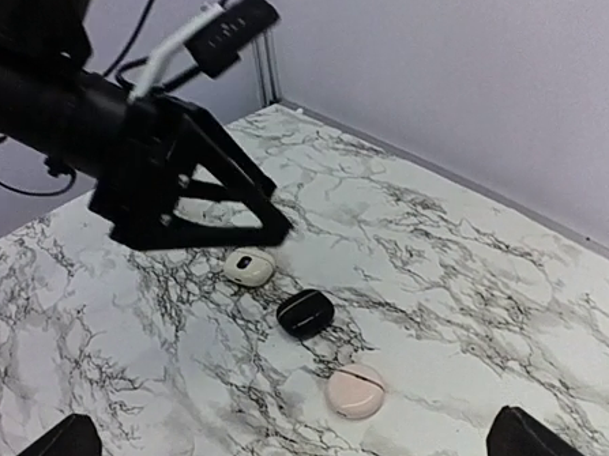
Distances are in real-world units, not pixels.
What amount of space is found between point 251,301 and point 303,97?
49.9 cm

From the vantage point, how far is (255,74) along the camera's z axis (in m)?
0.89

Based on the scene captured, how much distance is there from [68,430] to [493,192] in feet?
2.02

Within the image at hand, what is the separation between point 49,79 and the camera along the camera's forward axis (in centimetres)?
22.5

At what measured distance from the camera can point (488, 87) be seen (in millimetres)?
545

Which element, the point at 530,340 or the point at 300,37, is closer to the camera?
the point at 530,340

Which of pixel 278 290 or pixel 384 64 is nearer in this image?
pixel 278 290

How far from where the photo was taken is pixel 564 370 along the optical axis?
14.86 inches

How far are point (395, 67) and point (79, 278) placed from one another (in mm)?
522

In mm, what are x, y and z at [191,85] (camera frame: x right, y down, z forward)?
(-206, -260, 812)

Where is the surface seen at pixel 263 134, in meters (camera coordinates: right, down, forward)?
(-0.069, -0.159, 0.784)

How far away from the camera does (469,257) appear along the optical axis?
0.51 metres

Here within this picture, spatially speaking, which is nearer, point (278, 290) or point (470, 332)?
point (470, 332)

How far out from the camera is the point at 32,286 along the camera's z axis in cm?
53.3

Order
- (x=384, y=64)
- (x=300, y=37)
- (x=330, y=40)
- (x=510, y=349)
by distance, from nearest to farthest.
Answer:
(x=510, y=349)
(x=384, y=64)
(x=330, y=40)
(x=300, y=37)

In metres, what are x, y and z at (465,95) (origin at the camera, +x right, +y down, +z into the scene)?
(0.214, -0.173, 0.580)

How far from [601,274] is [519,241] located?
0.352 ft

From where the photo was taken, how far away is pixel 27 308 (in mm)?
502

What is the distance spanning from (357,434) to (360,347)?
92mm

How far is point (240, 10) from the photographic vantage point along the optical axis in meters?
0.23

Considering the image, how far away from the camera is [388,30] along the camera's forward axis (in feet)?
2.05

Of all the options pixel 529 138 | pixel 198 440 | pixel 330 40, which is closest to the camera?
pixel 198 440

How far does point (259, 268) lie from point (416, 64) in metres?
0.36
